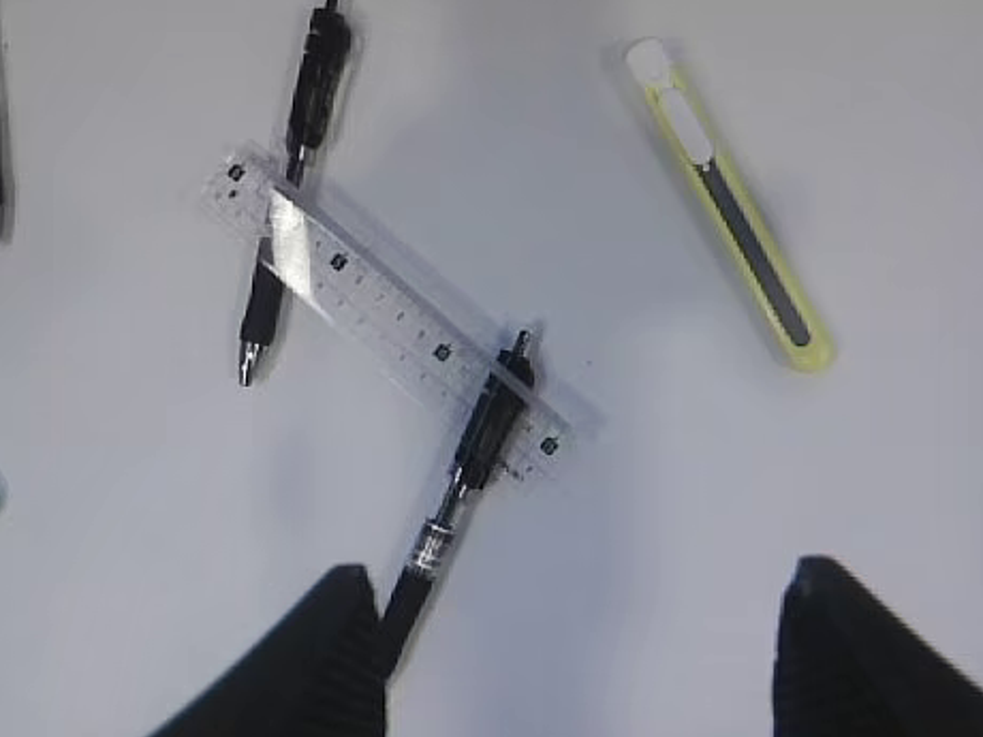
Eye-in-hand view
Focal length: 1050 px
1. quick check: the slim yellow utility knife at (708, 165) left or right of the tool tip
right
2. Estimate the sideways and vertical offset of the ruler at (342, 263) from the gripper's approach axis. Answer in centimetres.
left: 7.6 cm, down: 4.5 cm
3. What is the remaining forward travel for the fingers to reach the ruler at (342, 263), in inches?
10.1 in
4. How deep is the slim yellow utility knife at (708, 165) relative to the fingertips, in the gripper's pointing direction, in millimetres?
255 mm
